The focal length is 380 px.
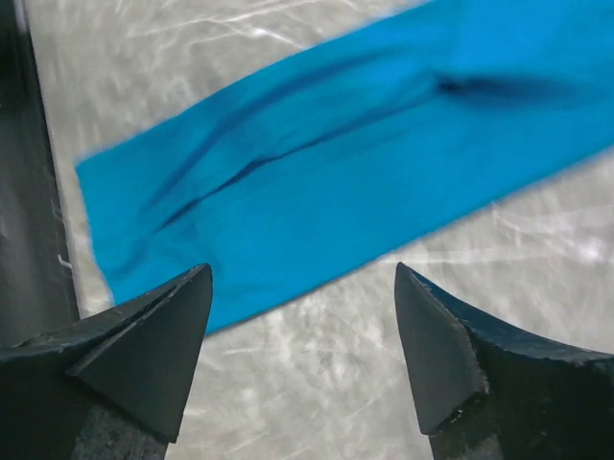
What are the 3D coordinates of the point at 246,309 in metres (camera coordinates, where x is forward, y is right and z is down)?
(0.327, -0.059, 0.070)

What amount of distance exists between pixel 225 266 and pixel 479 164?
0.789 feet

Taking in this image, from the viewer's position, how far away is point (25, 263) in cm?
37.9

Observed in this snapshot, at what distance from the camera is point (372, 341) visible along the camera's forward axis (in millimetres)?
306

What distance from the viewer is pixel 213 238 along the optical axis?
0.351 m

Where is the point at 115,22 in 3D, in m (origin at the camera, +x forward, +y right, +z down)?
(0.452, -0.241, -0.250)

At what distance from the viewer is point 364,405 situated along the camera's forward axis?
11.60 inches

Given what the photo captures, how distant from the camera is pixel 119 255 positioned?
362 mm

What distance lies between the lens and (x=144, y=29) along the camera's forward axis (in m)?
0.441

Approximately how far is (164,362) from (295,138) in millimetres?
286

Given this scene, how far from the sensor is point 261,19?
16.30 inches

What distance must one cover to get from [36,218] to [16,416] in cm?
41.7

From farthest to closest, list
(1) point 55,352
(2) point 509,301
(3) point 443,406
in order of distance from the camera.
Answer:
(2) point 509,301
(3) point 443,406
(1) point 55,352

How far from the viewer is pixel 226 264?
34.1 cm

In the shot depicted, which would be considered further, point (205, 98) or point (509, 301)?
point (205, 98)

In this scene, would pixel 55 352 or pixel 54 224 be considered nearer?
pixel 55 352

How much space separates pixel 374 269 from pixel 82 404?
0.269 metres

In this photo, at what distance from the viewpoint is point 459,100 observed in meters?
0.344

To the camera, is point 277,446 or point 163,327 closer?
point 163,327

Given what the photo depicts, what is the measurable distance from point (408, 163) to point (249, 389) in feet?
0.781

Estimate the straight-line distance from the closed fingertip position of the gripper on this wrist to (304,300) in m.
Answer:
0.181

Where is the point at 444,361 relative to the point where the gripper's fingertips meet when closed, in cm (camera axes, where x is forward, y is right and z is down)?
(-5.8, 3.7, 1.4)

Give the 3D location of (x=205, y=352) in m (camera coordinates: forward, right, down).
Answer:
(0.327, -0.095, 0.108)

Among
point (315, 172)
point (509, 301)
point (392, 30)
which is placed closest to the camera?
point (509, 301)

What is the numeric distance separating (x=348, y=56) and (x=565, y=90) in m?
0.199

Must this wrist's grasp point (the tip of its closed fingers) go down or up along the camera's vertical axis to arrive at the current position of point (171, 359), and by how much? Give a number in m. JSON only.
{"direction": "down", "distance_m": 0.020}

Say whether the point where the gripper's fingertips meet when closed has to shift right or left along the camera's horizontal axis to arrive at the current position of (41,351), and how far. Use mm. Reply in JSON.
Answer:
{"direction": "left", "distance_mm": 44}
